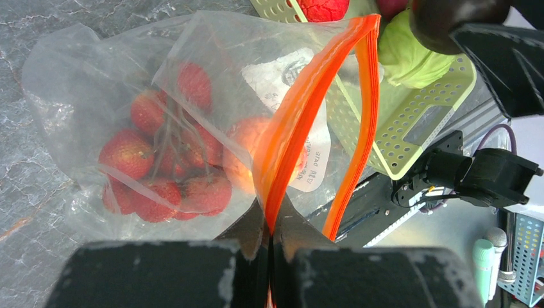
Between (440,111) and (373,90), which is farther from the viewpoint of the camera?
(440,111)

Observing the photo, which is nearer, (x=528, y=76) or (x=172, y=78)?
(x=528, y=76)

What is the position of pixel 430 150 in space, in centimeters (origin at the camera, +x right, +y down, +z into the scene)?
(28.0, -0.8, 50.4)

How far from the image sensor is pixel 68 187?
0.26 metres

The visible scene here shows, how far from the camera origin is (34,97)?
231 mm

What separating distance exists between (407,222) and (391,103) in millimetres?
245

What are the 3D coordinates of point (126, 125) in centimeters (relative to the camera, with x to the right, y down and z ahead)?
(-13.8, -2.7, 25.5)

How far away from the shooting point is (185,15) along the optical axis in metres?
0.27

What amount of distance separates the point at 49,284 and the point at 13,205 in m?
0.09

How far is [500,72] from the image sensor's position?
19.1 cm

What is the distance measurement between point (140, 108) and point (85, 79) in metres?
0.05

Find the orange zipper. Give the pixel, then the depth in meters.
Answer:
(312, 96), 0.098 meters

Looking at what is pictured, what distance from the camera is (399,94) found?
440mm

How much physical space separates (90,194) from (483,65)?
35.0 cm

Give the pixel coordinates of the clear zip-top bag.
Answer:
(83, 70)

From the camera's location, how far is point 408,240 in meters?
0.55

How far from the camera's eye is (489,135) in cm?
61.5

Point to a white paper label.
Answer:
(272, 77)

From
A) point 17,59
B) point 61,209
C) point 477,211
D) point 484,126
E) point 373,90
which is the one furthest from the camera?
point 477,211

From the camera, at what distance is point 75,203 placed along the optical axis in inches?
10.33
